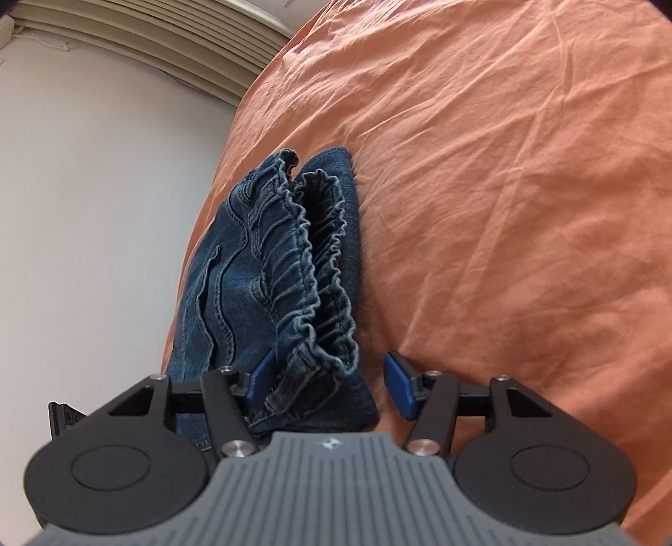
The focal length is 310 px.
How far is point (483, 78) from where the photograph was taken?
146 mm

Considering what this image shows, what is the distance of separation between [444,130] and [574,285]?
11.8 centimetres

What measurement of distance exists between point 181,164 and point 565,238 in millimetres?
1417

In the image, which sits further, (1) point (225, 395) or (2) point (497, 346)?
(2) point (497, 346)

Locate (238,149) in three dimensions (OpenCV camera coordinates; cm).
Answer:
(-17.9, -25.1, 53.2)

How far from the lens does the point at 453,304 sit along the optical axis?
132 millimetres

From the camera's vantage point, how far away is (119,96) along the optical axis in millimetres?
1026

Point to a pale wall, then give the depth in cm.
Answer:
(84, 209), 85.8 cm

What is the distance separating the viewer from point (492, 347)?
0.115 meters

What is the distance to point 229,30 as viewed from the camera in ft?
3.386

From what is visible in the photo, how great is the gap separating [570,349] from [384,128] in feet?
0.617

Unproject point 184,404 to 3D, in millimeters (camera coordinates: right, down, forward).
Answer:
(-46, 37, 84)

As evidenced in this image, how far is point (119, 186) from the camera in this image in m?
0.973

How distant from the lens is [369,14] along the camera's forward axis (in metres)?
0.347

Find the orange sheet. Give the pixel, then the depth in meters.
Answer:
[504,189], 0.124 meters

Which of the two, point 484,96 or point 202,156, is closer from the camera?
point 484,96

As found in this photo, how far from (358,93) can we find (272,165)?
14.5cm

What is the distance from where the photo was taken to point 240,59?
3.882ft

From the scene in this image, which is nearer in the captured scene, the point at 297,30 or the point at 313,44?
the point at 313,44
